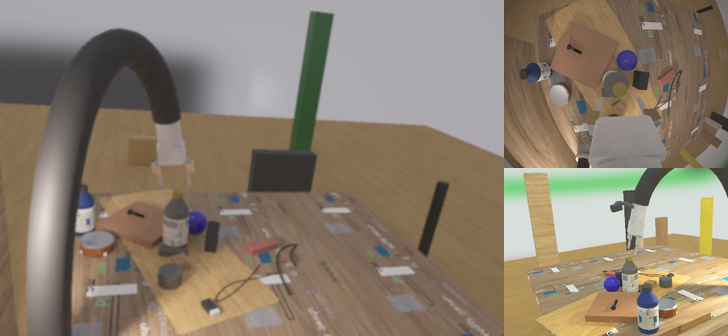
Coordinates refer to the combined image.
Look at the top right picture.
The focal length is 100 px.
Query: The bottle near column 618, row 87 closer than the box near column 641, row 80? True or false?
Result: True
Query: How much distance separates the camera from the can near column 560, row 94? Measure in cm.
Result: 29.6
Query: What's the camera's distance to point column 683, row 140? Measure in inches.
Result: 21.0
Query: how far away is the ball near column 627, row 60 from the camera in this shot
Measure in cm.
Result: 27.8
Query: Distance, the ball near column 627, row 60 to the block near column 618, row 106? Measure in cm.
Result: 17.2
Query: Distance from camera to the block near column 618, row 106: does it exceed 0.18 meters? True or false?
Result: True
